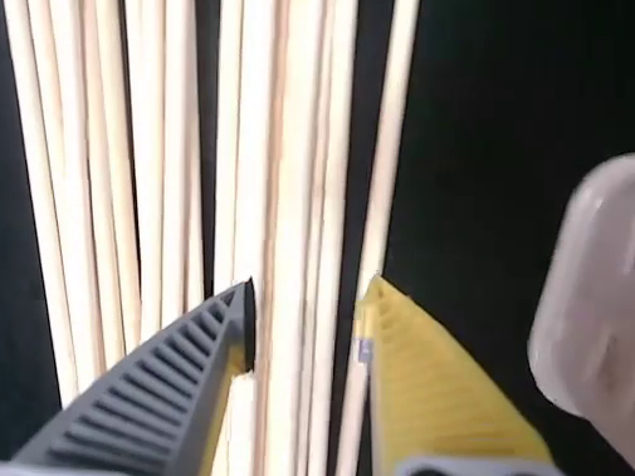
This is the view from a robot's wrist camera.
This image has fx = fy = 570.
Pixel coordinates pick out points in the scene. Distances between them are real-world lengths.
distance between the spot at pixel (265,194) and the spot at pixel (231,74)	3.0 centimetres
point-to-point distance the spot at pixel (468,132)–the spot at pixel (55,389)	13.9 centimetres
camera-to-spot at pixel (265,194) distance	14.1 centimetres
the spot at pixel (231,74) z distance from camera	13.3 centimetres
the spot at pixel (468,132) range from camera	14.9 centimetres
the spot at pixel (55,389) camera depth	17.0 centimetres
depth at the spot at pixel (313,431)	16.4 centimetres
